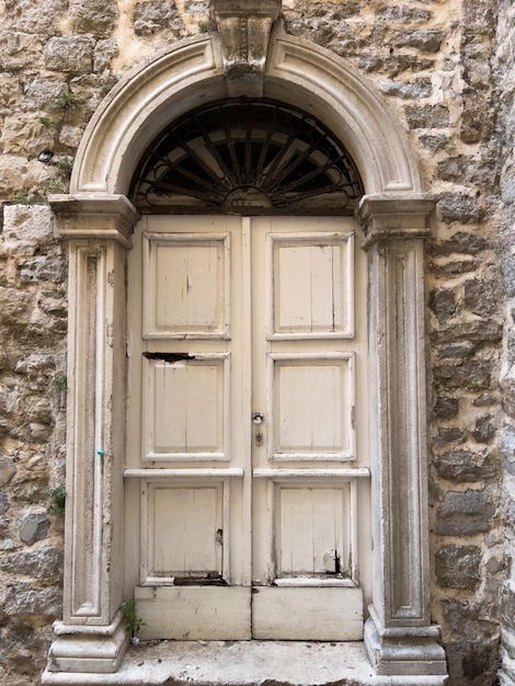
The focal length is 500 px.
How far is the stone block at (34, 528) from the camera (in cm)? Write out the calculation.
Endpoints: (31, 513), (31, 545)
Real span ~ 17.3 cm
Span in pixels = 545 - 513 = 32 px
Depth = focal length * real span / span in pixels = 500 * 17.3 / 32 = 270.3 cm
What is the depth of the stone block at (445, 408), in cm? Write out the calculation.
Endpoints: (433, 408), (458, 408)
Real span ~ 13.6 cm
Span in pixels = 458 - 433 = 25 px
Depth = focal length * real span / span in pixels = 500 * 13.6 / 25 = 272.0 cm
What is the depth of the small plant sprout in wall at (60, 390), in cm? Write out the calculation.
Endpoints: (59, 371), (61, 409)
Real span ~ 20.2 cm
Span in pixels = sqrt((61 - 59)**2 + (409 - 371)**2) = 38 px
Depth = focal length * real span / span in pixels = 500 * 20.2 / 38 = 265.8 cm
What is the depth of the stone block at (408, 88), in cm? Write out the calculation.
Endpoints: (378, 89), (431, 88)
Real span ~ 29.1 cm
Span in pixels = sqrt((431 - 378)**2 + (89 - 88)**2) = 53 px
Depth = focal length * real span / span in pixels = 500 * 29.1 / 53 = 274.5 cm
